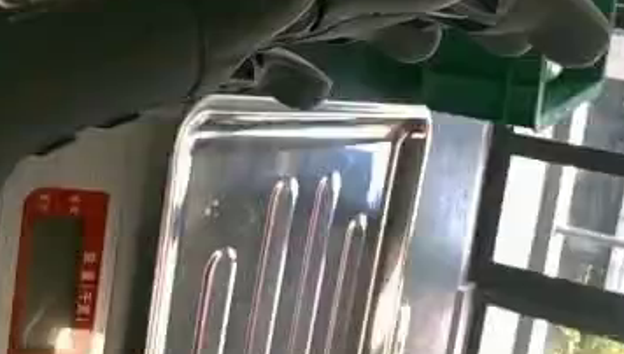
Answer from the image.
How far off is pixel (277, 188) from whoever took this picture in cm? Tell me briefly.
Depth: 37.4 cm.
What depth does the camera see pixel (533, 263) at in cm? Tell me briefly.
Around 292.4 cm.
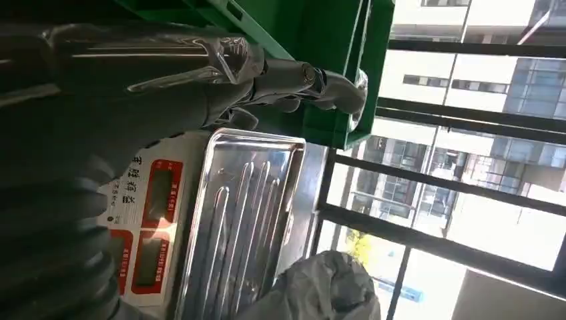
How far off is pixel (318, 133) from whoever took this picture in cm? Tell me briefly.
Depth: 66.8 cm.
What depth does the camera see pixel (179, 303) at in cm? Tell me briefly.
Around 31.8 cm.
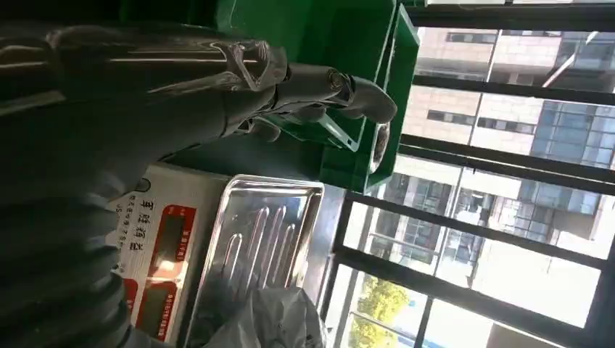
How far off is pixel (579, 136) from whoever took this picture in cm? Tell me briefly.
Depth: 238.2 cm.
What depth does the camera see pixel (399, 297) at in cm? Tell me briefly.
Around 272.9 cm.
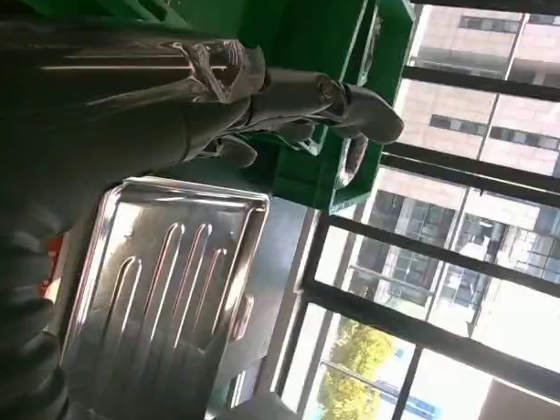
How far off is pixel (298, 24) from whoever took this picture in cm? Tell me briefly.
Depth: 55.6 cm.
What depth does the camera see pixel (340, 331) at in cm? Tell me briefly.
Around 291.7 cm.
